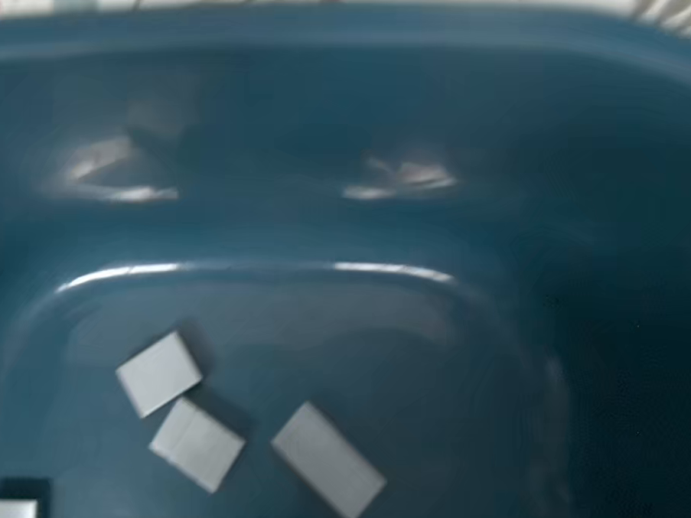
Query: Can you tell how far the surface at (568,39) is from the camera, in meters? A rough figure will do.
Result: 0.07 m
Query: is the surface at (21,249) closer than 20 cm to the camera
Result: yes
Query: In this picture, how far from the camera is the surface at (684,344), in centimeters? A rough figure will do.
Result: 10 cm
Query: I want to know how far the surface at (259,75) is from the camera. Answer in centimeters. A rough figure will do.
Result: 7 cm
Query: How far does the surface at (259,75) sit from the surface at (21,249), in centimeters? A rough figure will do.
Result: 7 cm
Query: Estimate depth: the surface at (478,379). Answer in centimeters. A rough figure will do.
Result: 12 cm
